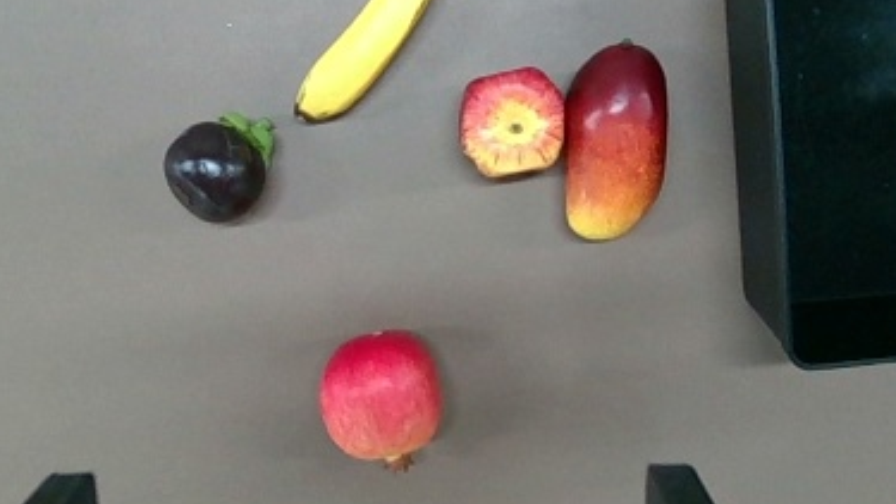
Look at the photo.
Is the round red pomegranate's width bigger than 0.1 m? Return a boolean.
False
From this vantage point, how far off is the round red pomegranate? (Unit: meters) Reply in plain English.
The round red pomegranate appears at a camera distance of 0.560 m.
